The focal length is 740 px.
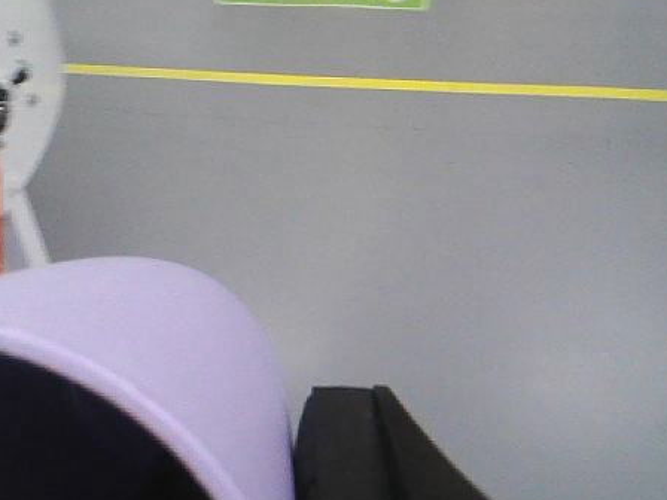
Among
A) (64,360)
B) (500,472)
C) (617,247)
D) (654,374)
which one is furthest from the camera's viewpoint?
(617,247)

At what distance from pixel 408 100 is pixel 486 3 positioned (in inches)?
27.36

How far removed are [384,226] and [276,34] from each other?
1045 mm

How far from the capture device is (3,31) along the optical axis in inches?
34.11

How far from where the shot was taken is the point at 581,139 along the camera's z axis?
2050 mm

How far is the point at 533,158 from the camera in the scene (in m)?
1.991

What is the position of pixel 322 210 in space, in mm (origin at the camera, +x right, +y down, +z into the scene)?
(-29, -100, 1847)

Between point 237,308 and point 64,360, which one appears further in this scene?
point 237,308

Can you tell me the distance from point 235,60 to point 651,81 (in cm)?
126.8

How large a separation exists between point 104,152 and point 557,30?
1520mm

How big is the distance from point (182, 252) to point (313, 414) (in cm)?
166.8

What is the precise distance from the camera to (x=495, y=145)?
80.19 inches

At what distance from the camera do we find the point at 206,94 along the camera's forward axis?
7.395 ft

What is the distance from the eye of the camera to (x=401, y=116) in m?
2.145

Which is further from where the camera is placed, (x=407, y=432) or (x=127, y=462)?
(x=127, y=462)

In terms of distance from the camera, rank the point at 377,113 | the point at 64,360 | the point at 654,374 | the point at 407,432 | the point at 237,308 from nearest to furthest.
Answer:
1. the point at 64,360
2. the point at 407,432
3. the point at 237,308
4. the point at 654,374
5. the point at 377,113

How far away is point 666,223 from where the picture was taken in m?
1.804

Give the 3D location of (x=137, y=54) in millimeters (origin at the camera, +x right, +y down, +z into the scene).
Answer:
(-661, -663, 2449)

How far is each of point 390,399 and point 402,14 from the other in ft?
8.670

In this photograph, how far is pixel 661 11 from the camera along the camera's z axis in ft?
8.465

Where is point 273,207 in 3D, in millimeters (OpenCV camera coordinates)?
(-153, -108, 1859)

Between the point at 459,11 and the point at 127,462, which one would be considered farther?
the point at 459,11

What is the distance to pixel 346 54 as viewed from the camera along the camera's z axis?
2416 millimetres
